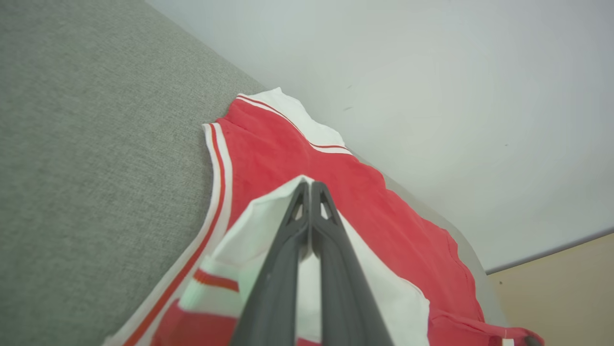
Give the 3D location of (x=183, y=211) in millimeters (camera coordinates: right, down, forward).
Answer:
(-70, 16, 131)

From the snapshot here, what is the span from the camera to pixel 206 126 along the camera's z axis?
176 mm

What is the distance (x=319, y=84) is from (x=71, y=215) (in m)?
0.424

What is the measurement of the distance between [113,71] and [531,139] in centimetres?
79.7

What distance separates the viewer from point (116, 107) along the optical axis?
13.6 centimetres

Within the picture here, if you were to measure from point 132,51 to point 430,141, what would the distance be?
56.9 centimetres

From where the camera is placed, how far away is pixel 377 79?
1.449ft

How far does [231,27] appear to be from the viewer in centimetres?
37.1

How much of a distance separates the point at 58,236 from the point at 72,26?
151mm

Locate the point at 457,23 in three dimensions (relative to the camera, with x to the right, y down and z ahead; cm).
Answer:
(25.6, -27.0, 37.9)

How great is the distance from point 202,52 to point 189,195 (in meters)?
0.191

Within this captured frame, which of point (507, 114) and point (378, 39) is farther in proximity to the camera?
point (507, 114)

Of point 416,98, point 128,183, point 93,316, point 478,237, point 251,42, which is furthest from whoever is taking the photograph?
point 478,237

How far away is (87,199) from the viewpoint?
102mm

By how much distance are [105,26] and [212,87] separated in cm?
8.6

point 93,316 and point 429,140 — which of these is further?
point 429,140

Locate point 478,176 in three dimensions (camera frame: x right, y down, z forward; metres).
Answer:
(0.479, -0.019, 0.635)

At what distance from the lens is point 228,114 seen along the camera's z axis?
8.09 inches

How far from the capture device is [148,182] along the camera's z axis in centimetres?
12.6

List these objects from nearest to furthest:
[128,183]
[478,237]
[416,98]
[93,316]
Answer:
[93,316] < [128,183] < [416,98] < [478,237]

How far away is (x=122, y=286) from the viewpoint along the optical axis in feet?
0.315

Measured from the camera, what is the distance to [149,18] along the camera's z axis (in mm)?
216
